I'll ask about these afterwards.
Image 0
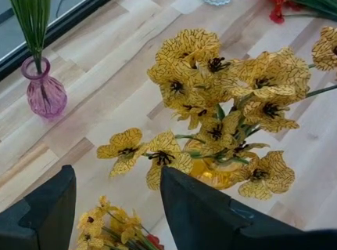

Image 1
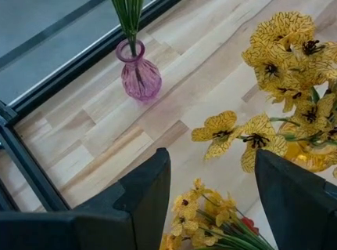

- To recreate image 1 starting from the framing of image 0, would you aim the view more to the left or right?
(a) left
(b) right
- a
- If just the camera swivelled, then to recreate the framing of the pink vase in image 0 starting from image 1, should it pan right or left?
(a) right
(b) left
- a
